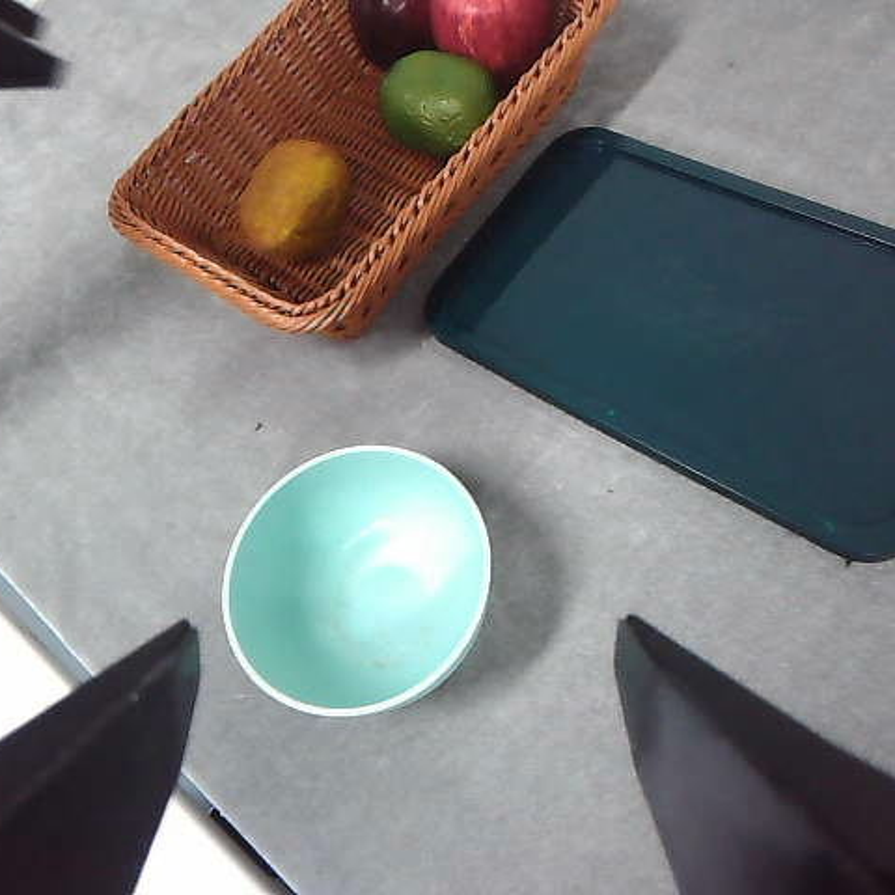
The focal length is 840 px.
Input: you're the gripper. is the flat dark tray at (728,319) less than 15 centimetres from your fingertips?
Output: no
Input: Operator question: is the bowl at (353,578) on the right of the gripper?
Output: no
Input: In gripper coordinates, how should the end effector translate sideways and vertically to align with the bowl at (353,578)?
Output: The sideways and vertical offset from the gripper's axis to the bowl at (353,578) is 2.5 centimetres left and 13.7 centimetres down.
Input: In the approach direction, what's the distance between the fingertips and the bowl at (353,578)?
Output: For the fingertips to be even with the bowl at (353,578), the arm must advance 25.3 centimetres.
